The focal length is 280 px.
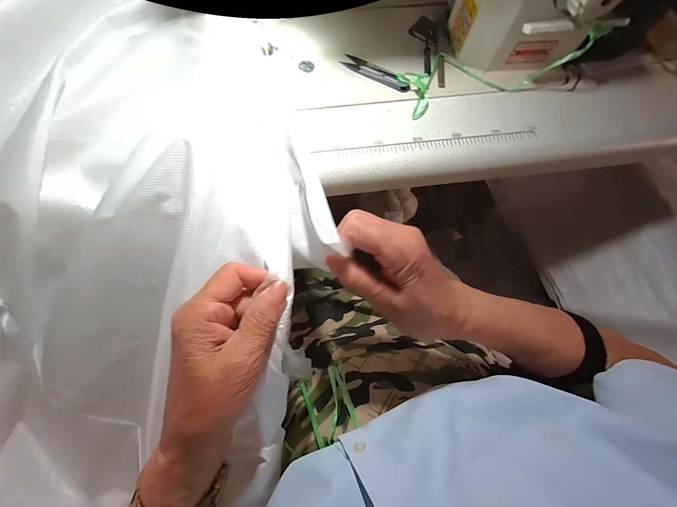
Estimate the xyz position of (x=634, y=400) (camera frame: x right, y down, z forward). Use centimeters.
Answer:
(21.5, 10.8, 20.7)

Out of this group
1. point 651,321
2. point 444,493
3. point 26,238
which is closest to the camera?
point 444,493

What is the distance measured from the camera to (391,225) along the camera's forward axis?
0.213 m

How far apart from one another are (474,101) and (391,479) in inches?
15.85

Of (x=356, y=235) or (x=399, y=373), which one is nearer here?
(x=356, y=235)

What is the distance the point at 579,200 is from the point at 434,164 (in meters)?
0.418

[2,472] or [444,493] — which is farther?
[2,472]

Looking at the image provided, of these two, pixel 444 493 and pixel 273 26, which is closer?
pixel 444 493

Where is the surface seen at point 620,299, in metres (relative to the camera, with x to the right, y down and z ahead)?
(0.493, 0.082, 0.499)

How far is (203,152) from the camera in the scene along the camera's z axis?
0.971 feet

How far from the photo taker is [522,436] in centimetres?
18.4

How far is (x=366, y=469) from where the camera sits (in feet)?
0.610

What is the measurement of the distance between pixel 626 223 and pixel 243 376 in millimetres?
665

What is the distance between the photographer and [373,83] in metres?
0.372

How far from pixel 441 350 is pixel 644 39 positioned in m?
0.479

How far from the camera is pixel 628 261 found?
48.5cm

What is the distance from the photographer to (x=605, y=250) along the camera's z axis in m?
0.518

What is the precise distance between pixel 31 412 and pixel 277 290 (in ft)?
1.396

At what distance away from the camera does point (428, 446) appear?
190 mm

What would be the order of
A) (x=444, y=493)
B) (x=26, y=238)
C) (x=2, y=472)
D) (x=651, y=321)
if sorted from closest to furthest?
1. (x=444, y=493)
2. (x=26, y=238)
3. (x=2, y=472)
4. (x=651, y=321)

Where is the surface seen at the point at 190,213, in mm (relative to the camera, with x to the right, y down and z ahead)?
(-140, -38, 268)

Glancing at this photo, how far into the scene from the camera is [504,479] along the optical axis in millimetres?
164

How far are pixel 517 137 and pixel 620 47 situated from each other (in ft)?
0.745
